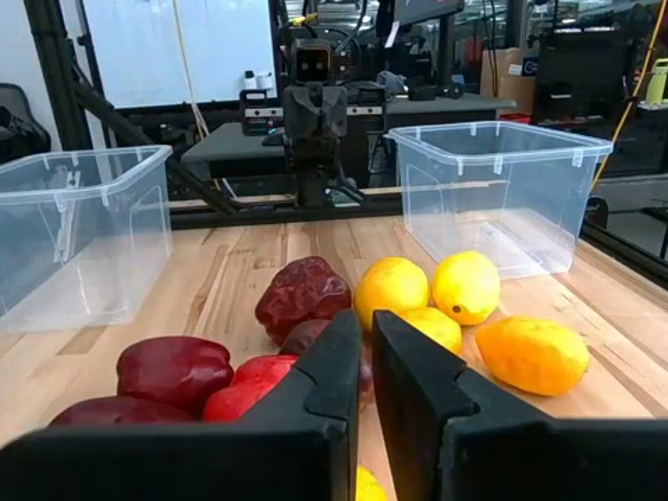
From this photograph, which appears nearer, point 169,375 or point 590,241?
point 169,375

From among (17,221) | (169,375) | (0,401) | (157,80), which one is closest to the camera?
(169,375)

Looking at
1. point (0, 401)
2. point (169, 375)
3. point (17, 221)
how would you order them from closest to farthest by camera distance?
point (169, 375)
point (0, 401)
point (17, 221)

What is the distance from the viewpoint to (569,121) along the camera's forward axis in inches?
89.02

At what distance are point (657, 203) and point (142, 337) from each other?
13.324 feet

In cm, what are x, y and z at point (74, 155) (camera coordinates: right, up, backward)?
(-34.8, 12.8, -59.8)

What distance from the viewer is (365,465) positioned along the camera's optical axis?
29.2 centimetres

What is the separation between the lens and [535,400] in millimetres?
339

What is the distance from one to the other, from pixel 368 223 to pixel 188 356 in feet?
1.503

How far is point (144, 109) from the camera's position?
315.6cm

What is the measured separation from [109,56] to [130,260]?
10.426 ft

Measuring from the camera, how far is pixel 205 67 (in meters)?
3.055

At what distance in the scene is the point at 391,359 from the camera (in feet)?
0.273

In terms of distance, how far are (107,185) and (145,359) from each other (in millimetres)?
178

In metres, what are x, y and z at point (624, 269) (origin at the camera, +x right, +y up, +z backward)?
(0.347, -0.022, -0.539)

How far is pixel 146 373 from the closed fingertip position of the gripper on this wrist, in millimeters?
245

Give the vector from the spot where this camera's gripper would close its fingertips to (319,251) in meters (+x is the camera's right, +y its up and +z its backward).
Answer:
(-0.030, 0.018, -0.525)

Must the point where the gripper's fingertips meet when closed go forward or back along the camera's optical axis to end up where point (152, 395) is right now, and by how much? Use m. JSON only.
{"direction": "forward", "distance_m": 0.186}

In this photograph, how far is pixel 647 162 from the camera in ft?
11.857

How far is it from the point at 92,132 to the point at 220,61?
8.484ft

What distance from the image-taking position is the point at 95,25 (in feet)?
9.706

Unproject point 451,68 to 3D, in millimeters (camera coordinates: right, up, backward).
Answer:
(382, 591, -1468)

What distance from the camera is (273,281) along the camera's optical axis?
420 millimetres

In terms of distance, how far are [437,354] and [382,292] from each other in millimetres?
335

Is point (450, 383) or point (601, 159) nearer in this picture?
point (450, 383)

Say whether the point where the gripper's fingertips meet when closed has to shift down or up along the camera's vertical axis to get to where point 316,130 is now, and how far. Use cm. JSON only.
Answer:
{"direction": "up", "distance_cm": 16.1}

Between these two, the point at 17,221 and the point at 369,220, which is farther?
the point at 369,220
